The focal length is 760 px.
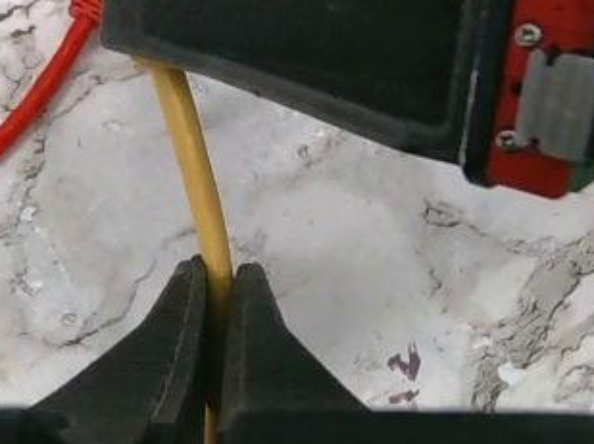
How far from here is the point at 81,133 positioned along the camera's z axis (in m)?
0.20

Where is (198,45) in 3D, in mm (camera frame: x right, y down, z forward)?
(-16, -29, 121)

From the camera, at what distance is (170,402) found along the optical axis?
0.270ft

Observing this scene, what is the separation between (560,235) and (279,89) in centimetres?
16.2

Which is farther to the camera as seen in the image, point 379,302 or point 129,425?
point 379,302

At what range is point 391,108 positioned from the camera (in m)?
0.10

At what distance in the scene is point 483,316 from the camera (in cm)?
23.0

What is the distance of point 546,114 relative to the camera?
0.07 metres

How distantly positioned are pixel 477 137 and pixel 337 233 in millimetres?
145

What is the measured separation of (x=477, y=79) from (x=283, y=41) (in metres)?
0.04

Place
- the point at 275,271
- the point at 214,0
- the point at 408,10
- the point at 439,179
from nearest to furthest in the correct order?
the point at 408,10, the point at 214,0, the point at 275,271, the point at 439,179

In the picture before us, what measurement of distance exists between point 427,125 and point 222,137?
0.13 meters

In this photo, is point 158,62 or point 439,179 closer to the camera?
point 158,62

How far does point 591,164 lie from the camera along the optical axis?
0.07 m

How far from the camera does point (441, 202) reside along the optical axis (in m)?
0.23

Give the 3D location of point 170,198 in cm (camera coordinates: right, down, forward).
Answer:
(-3.5, -0.6, 20.7)

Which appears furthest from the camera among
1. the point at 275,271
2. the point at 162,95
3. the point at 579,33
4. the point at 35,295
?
the point at 275,271

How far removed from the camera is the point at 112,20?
133 mm

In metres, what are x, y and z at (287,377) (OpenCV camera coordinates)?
(-0.001, 0.018, 0.090)

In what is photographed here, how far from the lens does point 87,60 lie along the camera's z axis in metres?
0.21

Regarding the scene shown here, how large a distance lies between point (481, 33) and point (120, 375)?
0.184ft

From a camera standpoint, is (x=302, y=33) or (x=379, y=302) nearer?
(x=302, y=33)

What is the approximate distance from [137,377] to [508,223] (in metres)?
0.17
